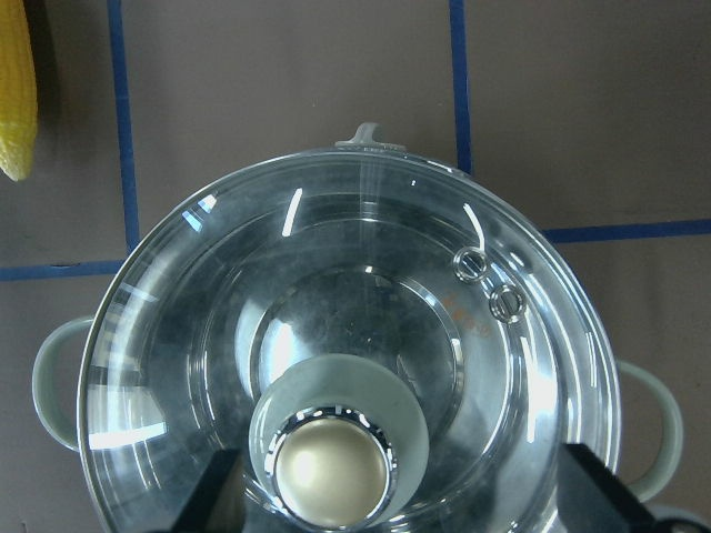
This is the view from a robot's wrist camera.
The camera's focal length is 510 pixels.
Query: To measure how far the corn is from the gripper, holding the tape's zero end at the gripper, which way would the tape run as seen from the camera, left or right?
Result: left
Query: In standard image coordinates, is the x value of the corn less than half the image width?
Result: yes
